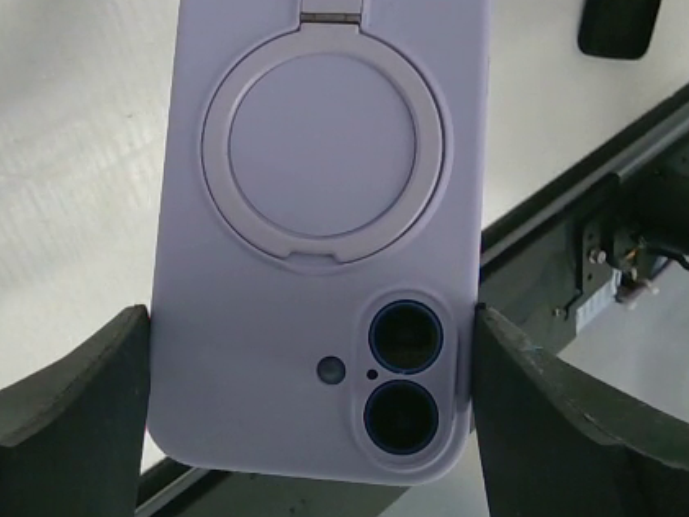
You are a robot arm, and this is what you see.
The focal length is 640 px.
Does the spot at pixel x=115, y=58 sit beyond the 10 cm mark from the camera?
Answer: yes
Which one is farther, camera-wise: the spot at pixel x=360, y=66 or the spot at pixel x=591, y=58?
Answer: the spot at pixel x=591, y=58
How far away does the spot at pixel x=377, y=211 sit from the point where this was shot? Use cm.
Answer: approximately 14.7 cm
In this picture, how far from the camera is the spot at pixel x=279, y=110? Use cm.
Answer: approximately 14.9 cm
From where this photo was taken, how far away is the spot at pixel x=565, y=346? Use cm.
Answer: approximately 54.6 cm
The spot at pixel x=120, y=460 is less than 5.9 cm from camera, true?
Answer: no
